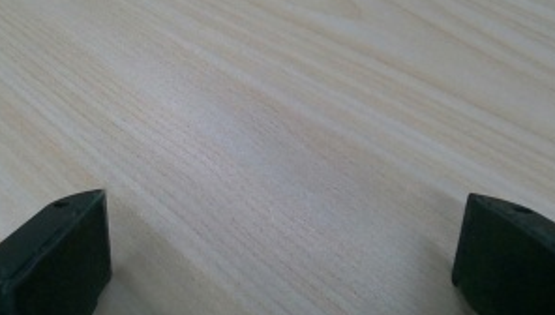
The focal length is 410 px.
Measured from the camera, the farther of the spot at x=40, y=240 and the spot at x=218, y=17 is the spot at x=218, y=17.
The spot at x=479, y=147 and the spot at x=452, y=4 are 6.3 cm apart.
The distance between the lens and the spot at x=195, y=289 is 9.7 cm.
